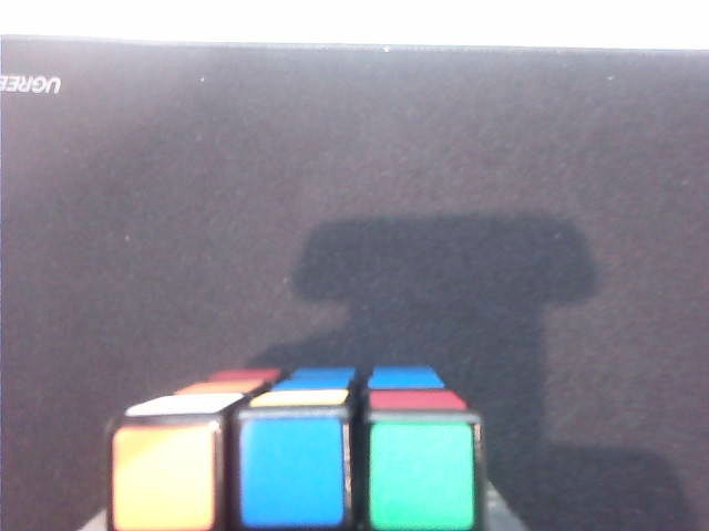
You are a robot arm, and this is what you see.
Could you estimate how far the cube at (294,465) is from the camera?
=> From the viewpoint of this photo, the cube at (294,465) is 0.075 metres away.
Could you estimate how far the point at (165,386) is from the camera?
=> From the viewpoint of this photo, the point at (165,386) is 0.154 metres away.
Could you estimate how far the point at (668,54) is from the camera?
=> From the viewpoint of this photo, the point at (668,54) is 0.142 metres away.
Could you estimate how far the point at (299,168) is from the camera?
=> From the viewpoint of this photo, the point at (299,168) is 0.160 metres away.
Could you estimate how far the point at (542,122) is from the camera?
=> From the viewpoint of this photo, the point at (542,122) is 0.145 metres away.
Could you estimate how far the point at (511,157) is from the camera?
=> From the viewpoint of this photo, the point at (511,157) is 0.145 metres away.
